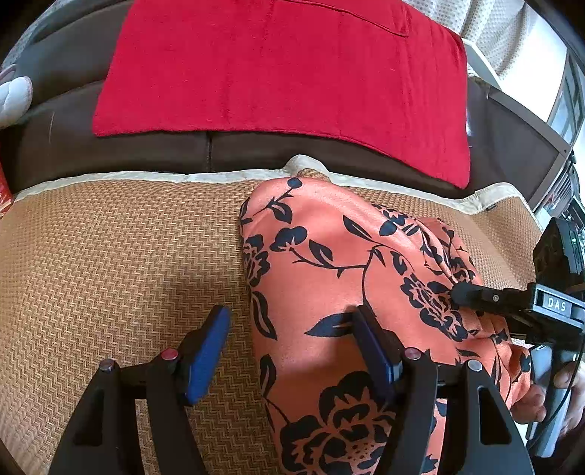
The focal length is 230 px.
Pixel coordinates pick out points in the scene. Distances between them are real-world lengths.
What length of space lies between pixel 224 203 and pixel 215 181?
0.277ft

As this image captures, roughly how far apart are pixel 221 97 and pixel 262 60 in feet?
0.34

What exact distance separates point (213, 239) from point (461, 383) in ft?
0.80

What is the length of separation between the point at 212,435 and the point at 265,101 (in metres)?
0.45

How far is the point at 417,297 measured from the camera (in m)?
0.15

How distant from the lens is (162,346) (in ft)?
0.50

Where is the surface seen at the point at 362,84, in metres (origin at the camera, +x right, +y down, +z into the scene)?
(0.141, -0.308, 0.373)

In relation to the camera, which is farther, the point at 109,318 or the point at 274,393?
the point at 109,318

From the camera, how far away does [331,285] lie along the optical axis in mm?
145

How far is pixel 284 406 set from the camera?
10.1 cm

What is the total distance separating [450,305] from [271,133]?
37.1 cm

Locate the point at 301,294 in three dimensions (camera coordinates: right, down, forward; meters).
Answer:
(0.005, 0.035, 0.141)

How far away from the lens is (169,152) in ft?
1.16

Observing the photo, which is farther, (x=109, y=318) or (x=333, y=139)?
(x=333, y=139)

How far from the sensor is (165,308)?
176 mm

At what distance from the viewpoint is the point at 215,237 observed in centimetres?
24.3

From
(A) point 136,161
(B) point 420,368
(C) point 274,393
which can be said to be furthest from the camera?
(A) point 136,161

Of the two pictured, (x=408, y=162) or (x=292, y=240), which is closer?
(x=292, y=240)

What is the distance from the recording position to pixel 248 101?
34.4cm

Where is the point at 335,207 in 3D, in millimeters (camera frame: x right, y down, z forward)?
(40, -28, 211)

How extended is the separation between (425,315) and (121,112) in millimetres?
506

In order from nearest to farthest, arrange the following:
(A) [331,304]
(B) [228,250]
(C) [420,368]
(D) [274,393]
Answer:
(C) [420,368] → (D) [274,393] → (A) [331,304] → (B) [228,250]

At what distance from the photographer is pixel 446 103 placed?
1.415ft
